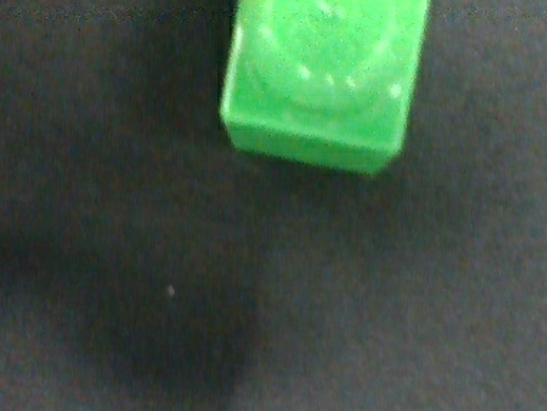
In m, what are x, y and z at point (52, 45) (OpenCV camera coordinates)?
(-0.046, -0.033, 0.185)

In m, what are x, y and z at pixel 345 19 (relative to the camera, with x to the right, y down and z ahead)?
(0.010, -0.027, 0.126)

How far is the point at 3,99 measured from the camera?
184 millimetres

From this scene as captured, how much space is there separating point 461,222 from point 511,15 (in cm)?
4.4

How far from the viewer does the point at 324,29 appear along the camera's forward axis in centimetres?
12.6

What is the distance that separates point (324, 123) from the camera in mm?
146

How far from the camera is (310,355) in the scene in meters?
0.181

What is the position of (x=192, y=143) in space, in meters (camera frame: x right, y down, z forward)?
(-0.017, -0.013, 0.183)

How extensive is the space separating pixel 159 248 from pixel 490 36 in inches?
3.21

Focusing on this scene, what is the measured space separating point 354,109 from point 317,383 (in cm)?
7.0

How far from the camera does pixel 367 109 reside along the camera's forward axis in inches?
5.62

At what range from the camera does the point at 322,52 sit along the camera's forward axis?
0.127 metres

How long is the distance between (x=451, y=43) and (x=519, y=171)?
0.030 m

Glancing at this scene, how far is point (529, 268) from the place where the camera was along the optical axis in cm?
18.0

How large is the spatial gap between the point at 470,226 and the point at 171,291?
0.064m

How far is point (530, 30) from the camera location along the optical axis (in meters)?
0.182

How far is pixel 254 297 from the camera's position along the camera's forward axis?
182mm

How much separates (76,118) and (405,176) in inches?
2.76
